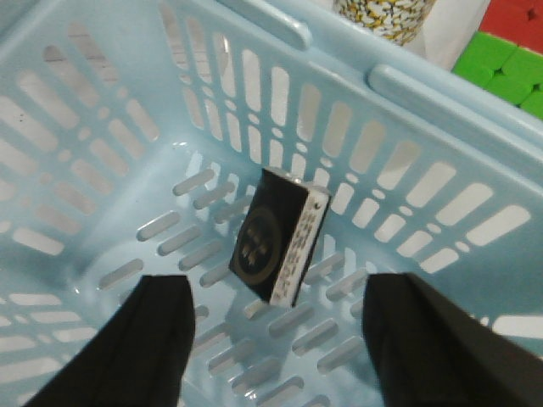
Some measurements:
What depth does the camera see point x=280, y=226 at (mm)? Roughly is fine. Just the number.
242
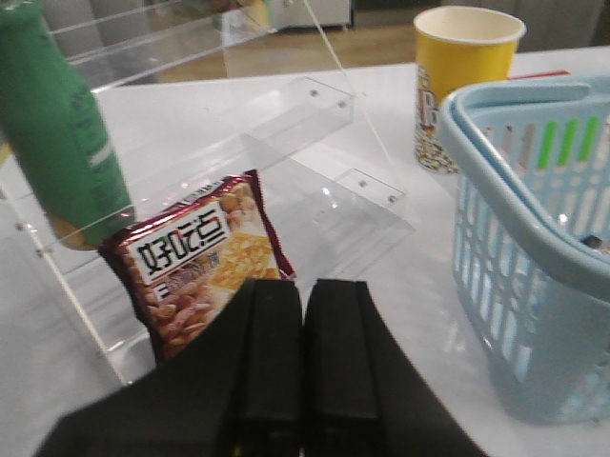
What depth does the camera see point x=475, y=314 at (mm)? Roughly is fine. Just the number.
415
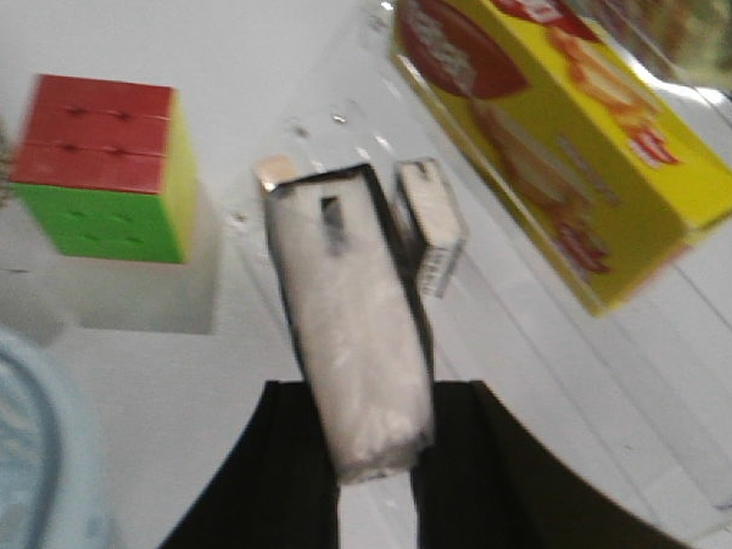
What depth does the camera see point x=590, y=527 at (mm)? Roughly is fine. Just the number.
73
